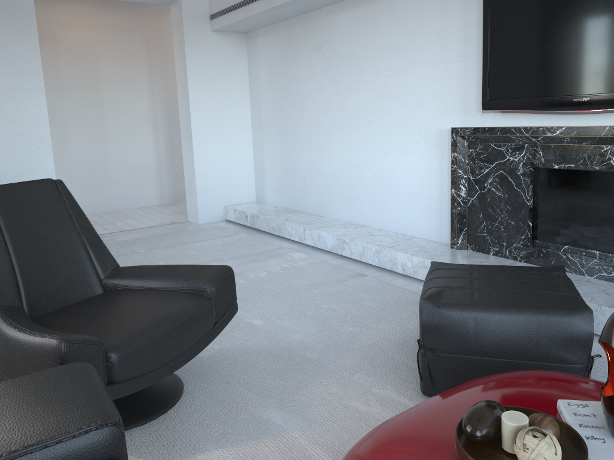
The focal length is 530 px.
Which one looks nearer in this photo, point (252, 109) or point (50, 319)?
point (50, 319)

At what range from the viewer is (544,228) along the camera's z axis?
9.63 feet

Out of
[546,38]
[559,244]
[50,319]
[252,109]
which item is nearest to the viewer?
[50,319]

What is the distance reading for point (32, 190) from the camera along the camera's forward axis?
2.09m

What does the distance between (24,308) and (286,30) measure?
3.58 m

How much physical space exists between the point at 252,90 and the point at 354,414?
4172 millimetres

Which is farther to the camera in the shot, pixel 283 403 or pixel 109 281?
pixel 109 281

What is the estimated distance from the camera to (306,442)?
167 centimetres

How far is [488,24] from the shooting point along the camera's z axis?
114 inches

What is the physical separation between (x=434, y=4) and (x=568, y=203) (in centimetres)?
149

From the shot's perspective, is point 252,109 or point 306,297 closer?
point 306,297

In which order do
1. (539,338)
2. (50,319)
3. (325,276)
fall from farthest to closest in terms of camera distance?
(325,276)
(50,319)
(539,338)

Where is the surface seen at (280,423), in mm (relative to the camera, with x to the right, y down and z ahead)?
(-87, 720, 1778)

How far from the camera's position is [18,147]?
14.4 ft

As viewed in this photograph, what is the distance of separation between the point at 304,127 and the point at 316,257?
1377 mm

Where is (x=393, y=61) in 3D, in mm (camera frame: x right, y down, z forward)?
(606, -1031, 3714)

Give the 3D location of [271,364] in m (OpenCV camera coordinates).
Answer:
(-0.15, 0.65, 2.22)

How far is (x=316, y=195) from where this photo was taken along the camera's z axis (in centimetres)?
473

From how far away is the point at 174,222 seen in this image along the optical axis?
18.1 feet

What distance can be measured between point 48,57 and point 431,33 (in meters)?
4.42

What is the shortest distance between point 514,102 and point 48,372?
8.25 feet

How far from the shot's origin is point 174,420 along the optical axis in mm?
1831

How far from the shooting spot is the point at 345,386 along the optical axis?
6.64 ft
